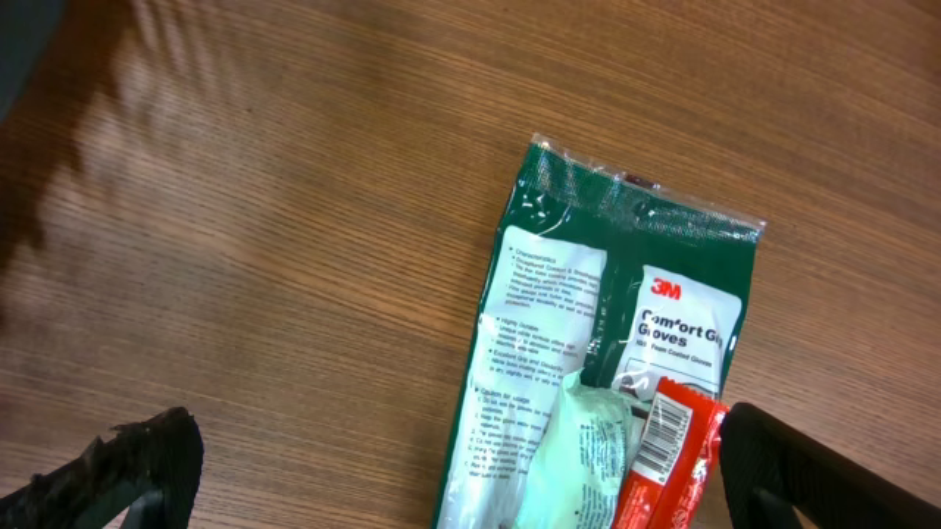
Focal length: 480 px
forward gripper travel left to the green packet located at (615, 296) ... 0.129 meters
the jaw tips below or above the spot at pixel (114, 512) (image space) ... above
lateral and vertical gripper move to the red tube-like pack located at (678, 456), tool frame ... 0.082 meters to the right / 0.078 meters down
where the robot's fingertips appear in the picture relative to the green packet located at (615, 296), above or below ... below
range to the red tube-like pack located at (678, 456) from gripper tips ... 0.130 meters
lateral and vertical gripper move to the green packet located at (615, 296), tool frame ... 0.069 meters to the right / 0.042 meters down
